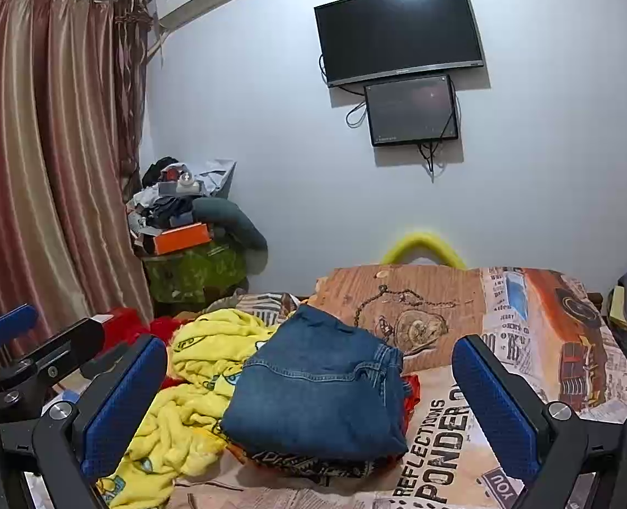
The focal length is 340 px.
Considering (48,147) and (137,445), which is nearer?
(137,445)

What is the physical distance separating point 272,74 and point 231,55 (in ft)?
1.05

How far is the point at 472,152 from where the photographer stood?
52.90 inches

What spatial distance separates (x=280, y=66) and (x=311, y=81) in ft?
0.68

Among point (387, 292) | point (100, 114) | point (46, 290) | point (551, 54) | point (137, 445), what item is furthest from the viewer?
point (100, 114)

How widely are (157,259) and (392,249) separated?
121.1 centimetres

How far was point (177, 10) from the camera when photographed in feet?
5.20

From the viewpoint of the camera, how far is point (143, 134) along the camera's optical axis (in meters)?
2.04

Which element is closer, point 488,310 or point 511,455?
point 511,455

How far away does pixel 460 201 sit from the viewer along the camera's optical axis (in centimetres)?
143.6

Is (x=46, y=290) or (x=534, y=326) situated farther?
(x=46, y=290)

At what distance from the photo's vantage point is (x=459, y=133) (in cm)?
134.2

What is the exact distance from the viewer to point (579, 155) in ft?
3.68

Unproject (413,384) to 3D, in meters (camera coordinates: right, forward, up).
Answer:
(0.185, 0.577, -0.240)

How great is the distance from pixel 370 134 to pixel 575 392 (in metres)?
1.30

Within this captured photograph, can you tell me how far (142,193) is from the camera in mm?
1884

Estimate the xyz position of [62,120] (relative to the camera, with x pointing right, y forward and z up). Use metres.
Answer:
(-1.388, 1.393, 0.734)

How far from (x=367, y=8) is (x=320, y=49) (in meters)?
0.33

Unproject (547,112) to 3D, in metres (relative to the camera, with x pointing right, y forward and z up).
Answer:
(1.032, 1.131, 0.610)

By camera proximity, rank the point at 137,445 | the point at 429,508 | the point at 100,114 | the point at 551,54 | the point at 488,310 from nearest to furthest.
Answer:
the point at 429,508 → the point at 137,445 → the point at 488,310 → the point at 551,54 → the point at 100,114

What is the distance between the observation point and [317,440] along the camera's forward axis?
356 millimetres

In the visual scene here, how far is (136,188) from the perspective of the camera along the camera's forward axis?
2.00 m

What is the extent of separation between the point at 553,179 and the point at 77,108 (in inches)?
97.98
